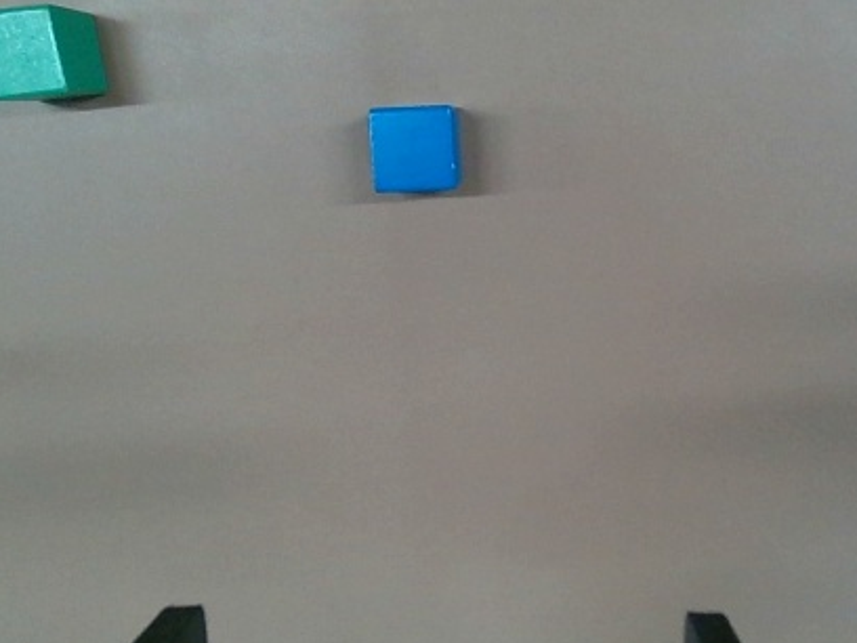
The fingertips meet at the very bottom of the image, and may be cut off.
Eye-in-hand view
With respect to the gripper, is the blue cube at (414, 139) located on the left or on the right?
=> left
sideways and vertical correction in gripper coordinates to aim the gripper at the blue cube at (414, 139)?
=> left: 4.1 centimetres; up: 14.0 centimetres
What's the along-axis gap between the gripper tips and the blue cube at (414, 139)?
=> 34.3 centimetres
